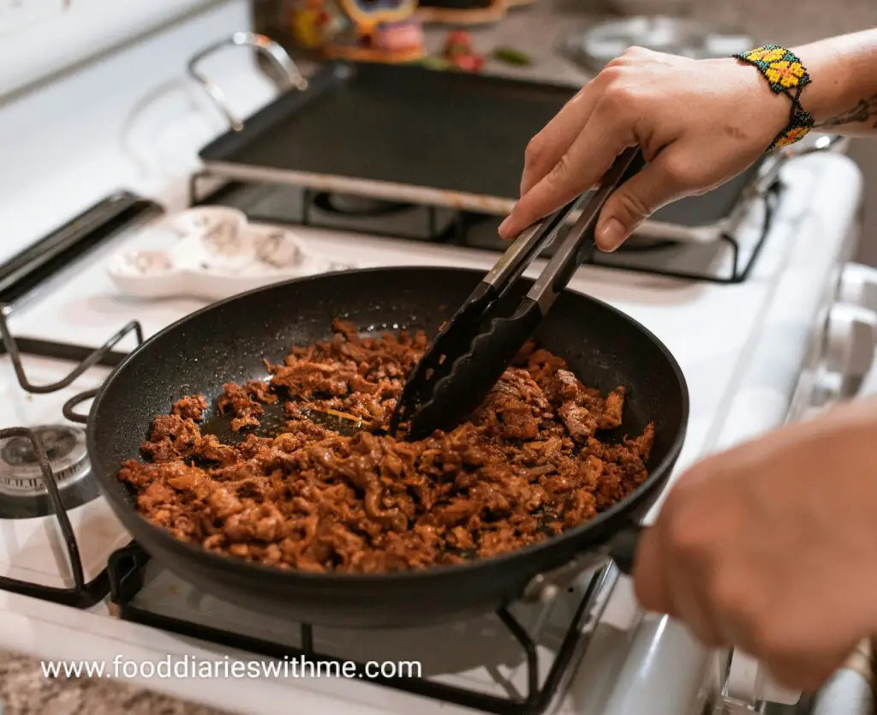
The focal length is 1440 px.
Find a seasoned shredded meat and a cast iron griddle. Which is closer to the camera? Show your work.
Seasoned shredded meat: pixel (381, 473), depth: about 67.1 cm
Cast iron griddle: pixel (414, 133), depth: about 107.5 cm
Comparison: 67.1 < 107.5
Closer to the camera: seasoned shredded meat
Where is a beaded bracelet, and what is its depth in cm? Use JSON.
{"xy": [784, 84], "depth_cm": 76.8}
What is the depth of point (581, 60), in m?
1.317
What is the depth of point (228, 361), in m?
0.791
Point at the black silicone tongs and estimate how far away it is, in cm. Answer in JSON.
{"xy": [495, 332], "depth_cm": 69.2}
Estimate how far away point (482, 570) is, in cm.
59.0
